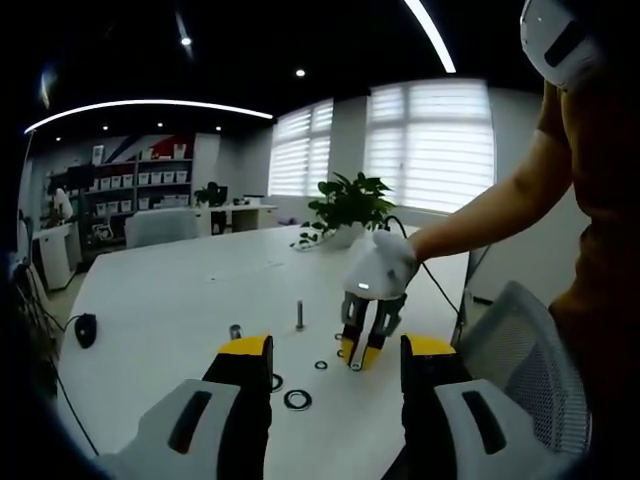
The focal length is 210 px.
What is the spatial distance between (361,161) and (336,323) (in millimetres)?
2705

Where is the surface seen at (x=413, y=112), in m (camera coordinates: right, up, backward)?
(1.061, 1.683, -2.153)

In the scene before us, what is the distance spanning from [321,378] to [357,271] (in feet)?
0.568

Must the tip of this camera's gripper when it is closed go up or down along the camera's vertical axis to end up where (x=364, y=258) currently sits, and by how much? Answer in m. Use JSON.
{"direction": "up", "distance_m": 0.045}

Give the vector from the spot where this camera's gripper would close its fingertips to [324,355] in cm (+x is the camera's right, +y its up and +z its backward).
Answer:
(-1.2, -11.9, -19.4)

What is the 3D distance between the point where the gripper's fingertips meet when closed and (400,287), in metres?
0.125

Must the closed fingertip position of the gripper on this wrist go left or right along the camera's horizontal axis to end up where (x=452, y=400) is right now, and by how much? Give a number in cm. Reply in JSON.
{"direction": "right", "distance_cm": 3.8}

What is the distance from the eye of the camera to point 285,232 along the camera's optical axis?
51.72 inches

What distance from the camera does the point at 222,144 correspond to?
444.8 centimetres

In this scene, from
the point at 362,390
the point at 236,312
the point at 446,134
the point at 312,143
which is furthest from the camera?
the point at 312,143

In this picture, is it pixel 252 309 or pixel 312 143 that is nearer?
pixel 252 309

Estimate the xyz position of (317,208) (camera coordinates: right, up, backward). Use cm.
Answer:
(-5.8, 17.5, -99.7)

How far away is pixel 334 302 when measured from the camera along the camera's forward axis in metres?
0.489

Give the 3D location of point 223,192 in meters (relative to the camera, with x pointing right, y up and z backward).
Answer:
(-1.858, 0.922, -3.295)

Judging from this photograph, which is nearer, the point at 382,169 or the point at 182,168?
the point at 382,169

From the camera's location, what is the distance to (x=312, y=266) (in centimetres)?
73.2

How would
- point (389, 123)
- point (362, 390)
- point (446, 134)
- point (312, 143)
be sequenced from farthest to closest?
1. point (312, 143)
2. point (389, 123)
3. point (446, 134)
4. point (362, 390)

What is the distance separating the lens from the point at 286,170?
3.875 meters

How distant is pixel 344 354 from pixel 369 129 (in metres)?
2.969

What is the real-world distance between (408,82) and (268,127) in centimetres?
320.4

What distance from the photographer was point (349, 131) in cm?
277.4

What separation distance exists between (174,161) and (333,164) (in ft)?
11.671

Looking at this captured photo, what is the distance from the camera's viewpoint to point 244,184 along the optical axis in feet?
16.125

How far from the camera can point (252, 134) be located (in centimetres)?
456.1

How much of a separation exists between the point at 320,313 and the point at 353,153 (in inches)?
109.51

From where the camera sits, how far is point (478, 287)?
1.838 metres

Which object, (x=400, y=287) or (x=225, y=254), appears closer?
(x=400, y=287)
